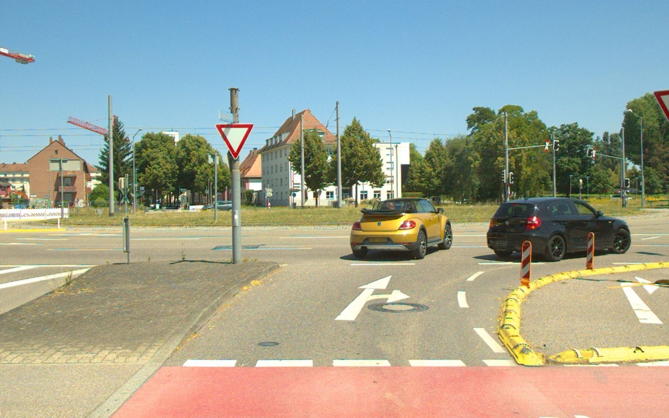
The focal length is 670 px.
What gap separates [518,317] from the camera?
807 cm

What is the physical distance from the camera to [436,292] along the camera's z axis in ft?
35.0

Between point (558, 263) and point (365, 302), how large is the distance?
6.61 metres

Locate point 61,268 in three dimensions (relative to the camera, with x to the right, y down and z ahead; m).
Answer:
(-6.49, 1.34, 15.93)

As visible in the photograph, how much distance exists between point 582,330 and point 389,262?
314 inches

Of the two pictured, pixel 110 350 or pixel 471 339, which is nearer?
pixel 110 350

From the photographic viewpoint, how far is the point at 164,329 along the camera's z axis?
7369 mm

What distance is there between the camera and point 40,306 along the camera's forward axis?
893cm

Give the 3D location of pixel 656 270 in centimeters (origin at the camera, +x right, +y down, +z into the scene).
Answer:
(630, 115, 1314)

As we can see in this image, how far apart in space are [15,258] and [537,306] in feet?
49.3

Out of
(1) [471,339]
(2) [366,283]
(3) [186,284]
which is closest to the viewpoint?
(1) [471,339]

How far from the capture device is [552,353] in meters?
6.35

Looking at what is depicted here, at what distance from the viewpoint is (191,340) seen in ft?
23.6

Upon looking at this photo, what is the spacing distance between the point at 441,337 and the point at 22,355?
14.0 ft

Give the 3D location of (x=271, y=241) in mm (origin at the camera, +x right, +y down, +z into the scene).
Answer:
(-2101, 1015, 22255)

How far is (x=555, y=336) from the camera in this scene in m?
7.31

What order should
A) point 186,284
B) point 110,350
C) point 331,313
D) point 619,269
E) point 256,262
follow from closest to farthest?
1. point 110,350
2. point 331,313
3. point 186,284
4. point 619,269
5. point 256,262

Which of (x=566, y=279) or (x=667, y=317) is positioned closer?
(x=667, y=317)

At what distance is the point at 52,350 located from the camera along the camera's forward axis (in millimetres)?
6733

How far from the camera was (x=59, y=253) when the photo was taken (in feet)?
65.2

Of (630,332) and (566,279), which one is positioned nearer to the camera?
(630,332)

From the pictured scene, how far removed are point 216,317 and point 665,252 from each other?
1249 cm

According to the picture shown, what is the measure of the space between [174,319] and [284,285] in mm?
4097
